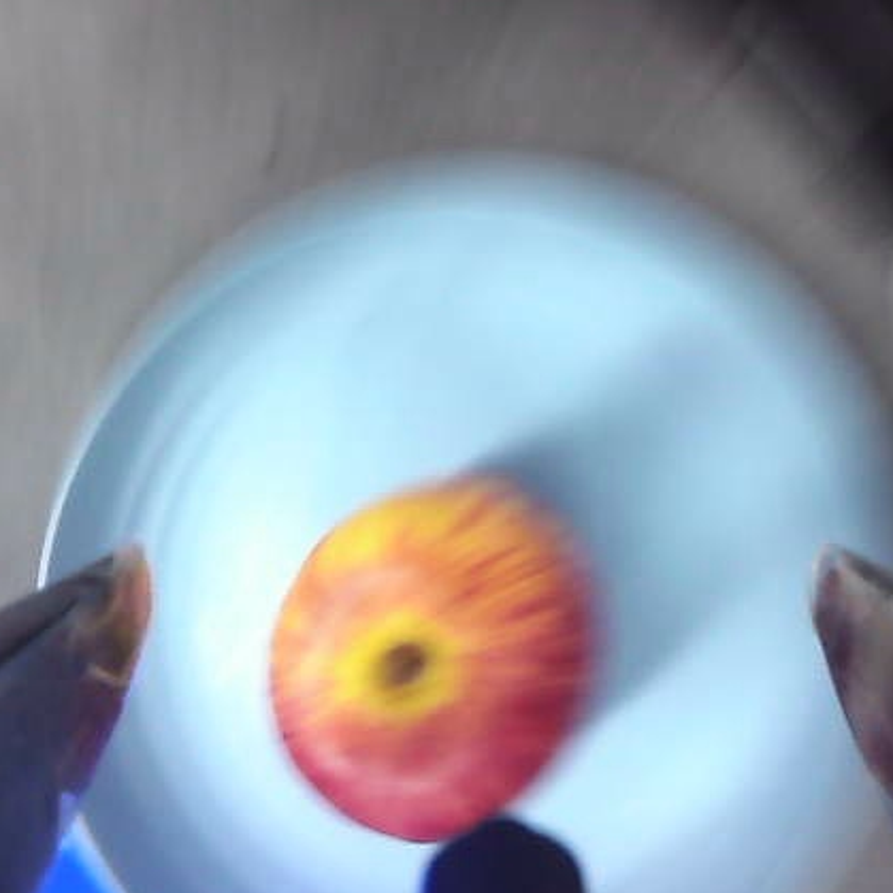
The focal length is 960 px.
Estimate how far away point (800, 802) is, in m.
0.224
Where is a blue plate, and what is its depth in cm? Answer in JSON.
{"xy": [425, 320], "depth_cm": 24.6}
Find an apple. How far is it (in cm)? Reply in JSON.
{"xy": [435, 634], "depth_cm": 17.9}
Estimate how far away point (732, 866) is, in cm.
22.6
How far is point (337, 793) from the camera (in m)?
0.185
